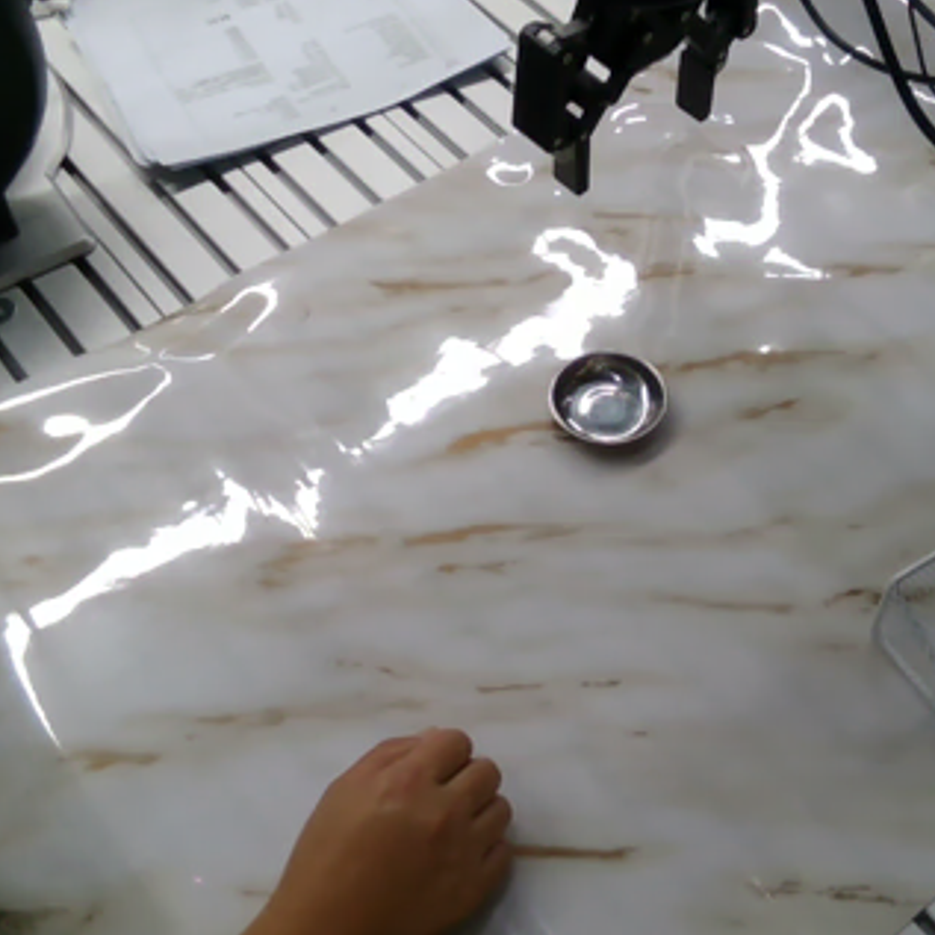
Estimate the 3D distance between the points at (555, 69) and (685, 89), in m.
0.14
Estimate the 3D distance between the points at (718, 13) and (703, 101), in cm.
4.7
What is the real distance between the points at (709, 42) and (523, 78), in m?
0.11
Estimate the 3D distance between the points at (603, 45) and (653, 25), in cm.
2.6
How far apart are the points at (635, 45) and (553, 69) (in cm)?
4.7
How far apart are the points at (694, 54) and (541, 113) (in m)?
0.12
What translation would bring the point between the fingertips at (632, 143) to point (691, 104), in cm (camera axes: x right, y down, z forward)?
3.3, -2.4, 1.4
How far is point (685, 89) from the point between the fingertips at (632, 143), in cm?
4.5
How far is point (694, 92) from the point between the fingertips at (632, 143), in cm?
4.5
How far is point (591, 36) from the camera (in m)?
0.65
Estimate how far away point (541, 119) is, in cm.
66.5
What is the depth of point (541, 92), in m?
0.66
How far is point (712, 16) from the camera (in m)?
0.73
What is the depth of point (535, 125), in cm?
67.4
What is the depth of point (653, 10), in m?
0.67
